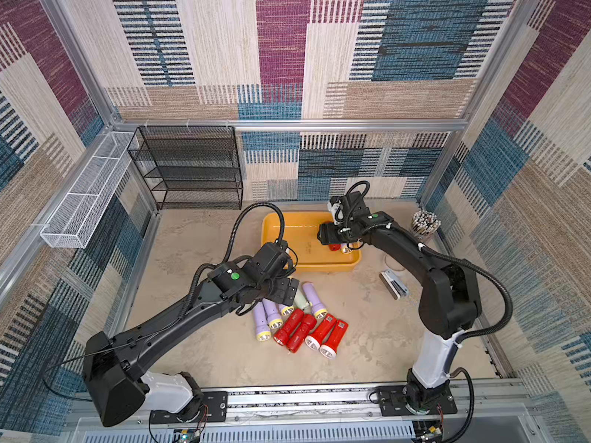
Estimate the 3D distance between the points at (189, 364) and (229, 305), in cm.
44.1
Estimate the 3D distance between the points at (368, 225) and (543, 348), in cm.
55.8
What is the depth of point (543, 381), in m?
0.715
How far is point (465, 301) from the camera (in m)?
0.519
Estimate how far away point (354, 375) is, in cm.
79.5
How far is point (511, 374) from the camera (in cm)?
81.7
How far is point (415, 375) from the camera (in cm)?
66.2
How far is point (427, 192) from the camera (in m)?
1.204
